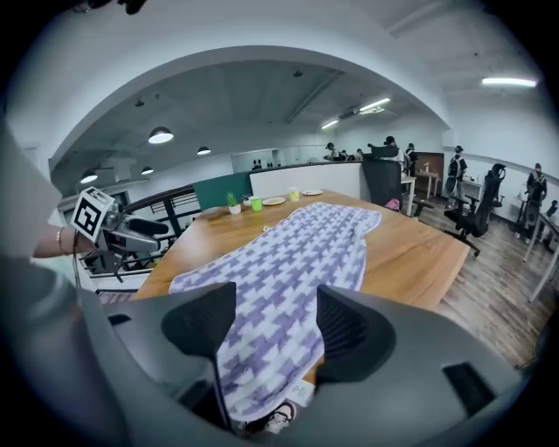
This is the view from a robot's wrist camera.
<question>Determine whether the surface at (x=191, y=237) is located at a distance greater than 900 mm from the camera. True or false?</question>
<answer>False.</answer>
<question>Report the depth value at the surface at (x=220, y=146). Give it in millimetres. Leave out the unit.</question>
<answer>4539</answer>
<question>What's the distance to the surface at (x=208, y=267) from the camera position? Give it in millimetres. Leave out the unit.</question>
<answer>322</answer>
<question>Give the depth of the surface at (x=272, y=197) relative to the camera. Give it in millimetres. Leave out the unit.</question>
<answer>1009</answer>
<question>Which one's further back, the surface at (x=271, y=182) or the surface at (x=326, y=275)?</question>
<answer>surface at (x=271, y=182)</answer>
